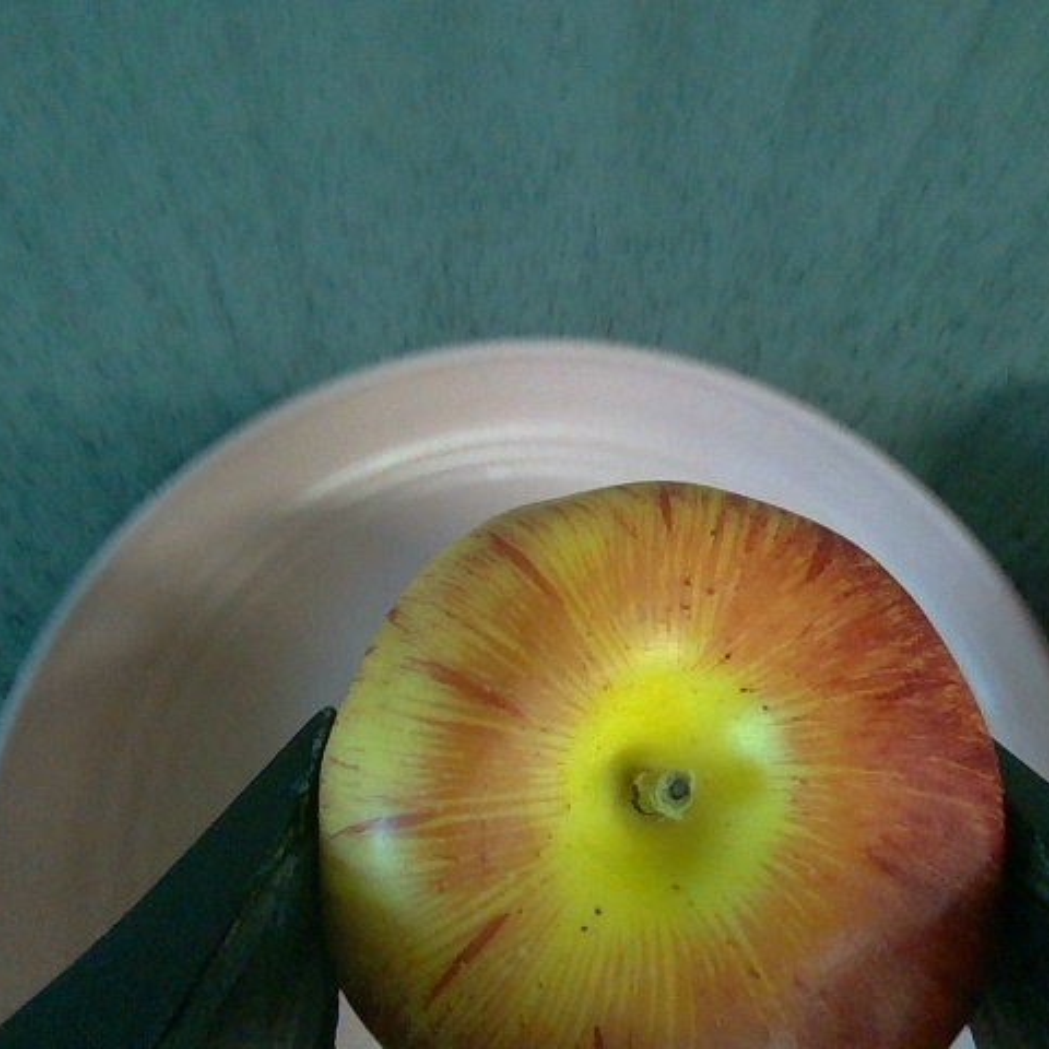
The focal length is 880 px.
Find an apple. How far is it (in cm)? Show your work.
Location: (663, 781)
Opposite edges: (324, 765), (995, 765)
Size in the image = 995 − 324 = 671 px
Real size ≈ 6.2 cm
Distance = focal length × real size ÷ size in the image = 880 × 6.2 ÷ 671 = 8.1 cm
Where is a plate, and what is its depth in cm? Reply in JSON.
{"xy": [226, 613], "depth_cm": 17.9}
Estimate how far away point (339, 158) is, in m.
0.265
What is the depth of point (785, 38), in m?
0.308
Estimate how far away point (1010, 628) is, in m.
0.172
